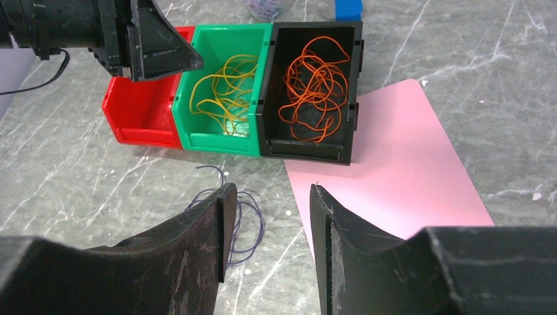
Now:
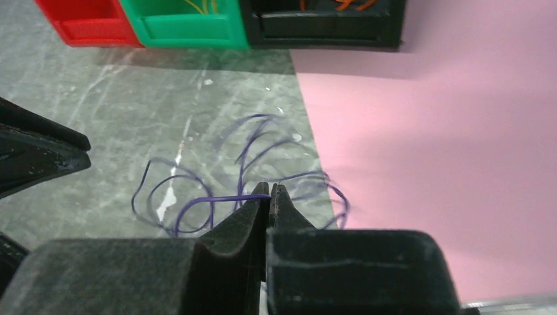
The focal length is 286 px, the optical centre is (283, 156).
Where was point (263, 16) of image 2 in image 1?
[271, 141]
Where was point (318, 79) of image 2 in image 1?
[301, 176]
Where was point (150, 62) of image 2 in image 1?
[181, 157]
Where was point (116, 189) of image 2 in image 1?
hidden
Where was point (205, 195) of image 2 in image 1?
hidden
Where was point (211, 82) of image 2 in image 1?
[228, 173]
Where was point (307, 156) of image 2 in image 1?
[295, 225]
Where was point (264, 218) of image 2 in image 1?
on the gripper
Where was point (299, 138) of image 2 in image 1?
[289, 213]
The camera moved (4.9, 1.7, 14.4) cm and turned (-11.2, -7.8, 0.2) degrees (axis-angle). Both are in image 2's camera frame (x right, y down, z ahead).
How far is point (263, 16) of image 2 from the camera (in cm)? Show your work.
In image 1: (271, 141)
Lens distortion: small
Without the rotation = (271, 141) rotated by (11.2, 7.8, -0.2) degrees = (310, 83)
Disparity in y = 83 - 16 = 67 px
Pixels from centre = 83 - 156 = -73 px
Depth = (focal length · move down - pixels from centre · move ahead) / disparity = (286 · 1.7 - (-73) · 14.4) / 67 = (486.2 - (-1051.2)) / 67 = 1537.4 / 67 = 22.9 cm
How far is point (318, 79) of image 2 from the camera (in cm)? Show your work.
In image 1: (301, 176)
Lens distortion: small
Without the rotation = (301, 176) rotated by (11.2, 7.8, -0.2) degrees = (341, 120)
Disparity in y = 120 - 79 = 41 px
Pixels from centre = 120 - 156 = -36 px
Depth = (focal length · move down - pixels from centre · move ahead) / disparity = (286 · 1.7 - (-36) · 14.4) / 41 = (486.2 - (-518.4)) / 41 = 1004.6 / 41 = 24.5 cm
